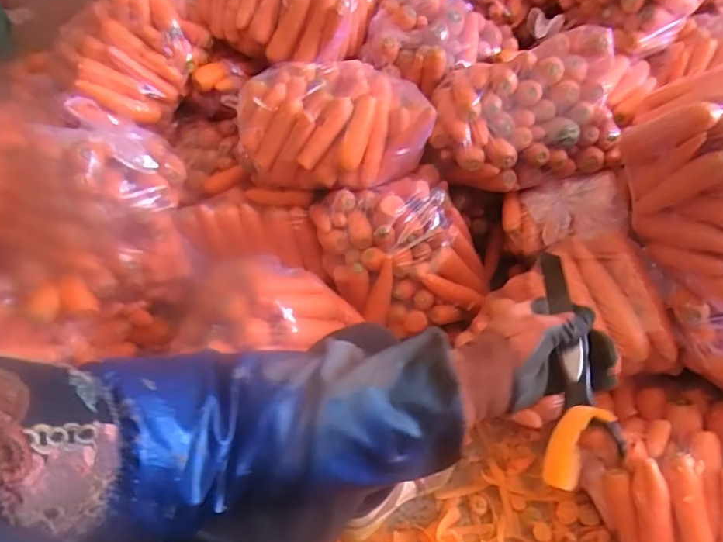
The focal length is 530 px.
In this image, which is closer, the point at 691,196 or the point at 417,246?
the point at 691,196

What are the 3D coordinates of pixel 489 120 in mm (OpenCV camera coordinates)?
(249, -289, 1026)

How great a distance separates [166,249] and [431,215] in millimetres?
509

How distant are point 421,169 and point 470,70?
0.247m

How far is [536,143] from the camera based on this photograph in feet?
3.332

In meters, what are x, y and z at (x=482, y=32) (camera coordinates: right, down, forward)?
(0.284, -0.554, 1.251)

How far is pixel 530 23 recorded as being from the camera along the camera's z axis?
1.286m

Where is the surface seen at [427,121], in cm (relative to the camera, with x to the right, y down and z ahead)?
(12.6, -27.5, 99.1)

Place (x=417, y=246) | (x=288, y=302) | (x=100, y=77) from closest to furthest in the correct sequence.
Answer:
(x=288, y=302)
(x=417, y=246)
(x=100, y=77)

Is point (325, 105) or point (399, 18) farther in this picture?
point (399, 18)

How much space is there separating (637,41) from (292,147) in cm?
80.5

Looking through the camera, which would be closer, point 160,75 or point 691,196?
point 691,196

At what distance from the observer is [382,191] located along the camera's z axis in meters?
1.069

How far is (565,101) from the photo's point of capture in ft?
3.235

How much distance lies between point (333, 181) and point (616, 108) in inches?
25.42

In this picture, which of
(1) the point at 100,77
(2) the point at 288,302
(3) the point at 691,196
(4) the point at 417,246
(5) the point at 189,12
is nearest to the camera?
(3) the point at 691,196

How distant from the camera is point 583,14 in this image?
1212 mm

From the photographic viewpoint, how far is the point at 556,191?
1.052 meters

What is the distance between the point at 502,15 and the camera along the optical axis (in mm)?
1274

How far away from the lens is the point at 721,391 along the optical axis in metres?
0.718

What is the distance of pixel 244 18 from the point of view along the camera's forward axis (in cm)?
119.9

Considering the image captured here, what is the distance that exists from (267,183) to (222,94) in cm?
22.4

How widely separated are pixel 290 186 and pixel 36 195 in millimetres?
444
